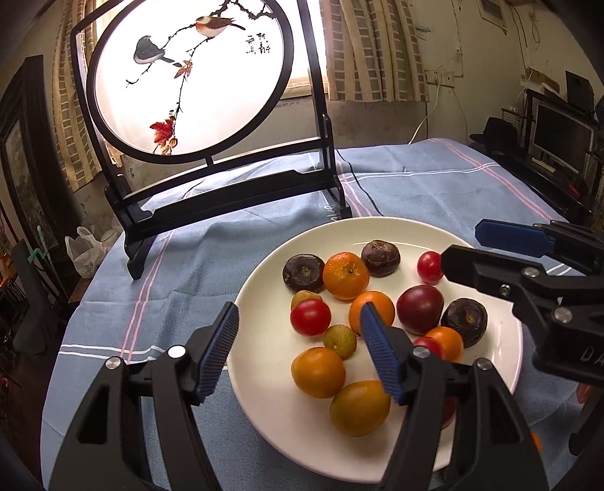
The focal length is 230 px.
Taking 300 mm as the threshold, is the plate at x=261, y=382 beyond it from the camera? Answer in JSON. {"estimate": false}
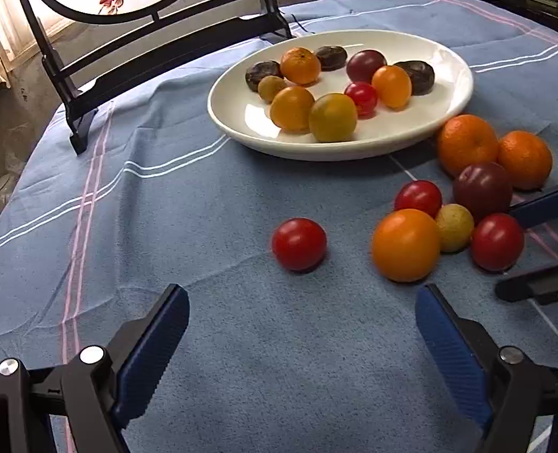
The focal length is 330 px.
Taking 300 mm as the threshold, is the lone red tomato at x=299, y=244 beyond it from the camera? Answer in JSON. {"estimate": false}
